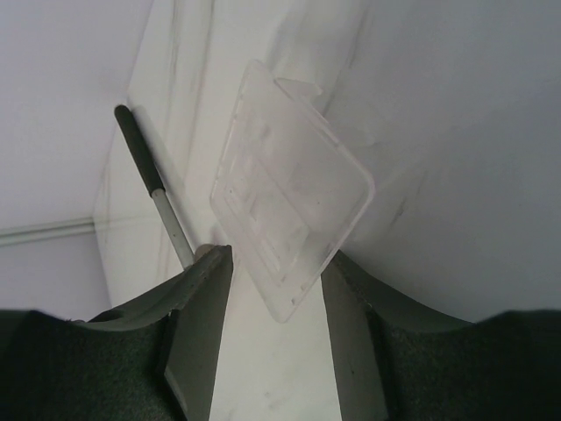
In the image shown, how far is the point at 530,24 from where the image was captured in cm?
8.3

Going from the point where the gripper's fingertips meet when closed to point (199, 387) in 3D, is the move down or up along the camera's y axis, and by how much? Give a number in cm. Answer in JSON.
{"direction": "down", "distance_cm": 3.1}

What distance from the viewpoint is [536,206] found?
88mm

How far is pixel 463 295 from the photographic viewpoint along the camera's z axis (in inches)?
4.21

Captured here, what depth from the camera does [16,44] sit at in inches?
11.92

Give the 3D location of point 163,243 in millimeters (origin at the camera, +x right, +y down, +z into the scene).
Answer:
(-120, 31, 346)

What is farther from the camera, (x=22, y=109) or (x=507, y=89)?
(x=22, y=109)

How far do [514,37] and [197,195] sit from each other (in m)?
0.213

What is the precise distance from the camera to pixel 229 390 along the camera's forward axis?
0.270 m

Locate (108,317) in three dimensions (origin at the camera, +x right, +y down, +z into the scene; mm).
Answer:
(-37, 22, 73)

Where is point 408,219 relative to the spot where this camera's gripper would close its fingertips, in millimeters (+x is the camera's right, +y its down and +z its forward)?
(49, -16, -30)

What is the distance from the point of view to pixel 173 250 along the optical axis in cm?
32.3

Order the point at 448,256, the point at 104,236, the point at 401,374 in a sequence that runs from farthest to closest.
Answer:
the point at 104,236 → the point at 448,256 → the point at 401,374

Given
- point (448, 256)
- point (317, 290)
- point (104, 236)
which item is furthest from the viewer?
point (104, 236)

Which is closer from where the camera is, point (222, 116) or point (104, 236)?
point (222, 116)

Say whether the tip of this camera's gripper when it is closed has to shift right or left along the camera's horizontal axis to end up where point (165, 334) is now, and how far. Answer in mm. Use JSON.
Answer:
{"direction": "left", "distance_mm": 18}

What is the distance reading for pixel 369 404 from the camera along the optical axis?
7.6 centimetres

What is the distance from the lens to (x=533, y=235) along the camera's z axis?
0.089 meters

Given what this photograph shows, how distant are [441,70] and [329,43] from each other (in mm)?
49

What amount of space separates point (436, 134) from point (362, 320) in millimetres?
62

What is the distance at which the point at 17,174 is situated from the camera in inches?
19.21

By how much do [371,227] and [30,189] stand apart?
1.955ft

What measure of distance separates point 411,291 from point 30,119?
1.476 feet

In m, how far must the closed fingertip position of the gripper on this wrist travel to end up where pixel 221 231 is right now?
0.096

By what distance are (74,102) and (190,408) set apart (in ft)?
1.336

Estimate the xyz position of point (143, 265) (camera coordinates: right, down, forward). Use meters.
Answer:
(-0.175, 0.066, 0.430)

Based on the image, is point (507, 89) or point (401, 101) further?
point (401, 101)
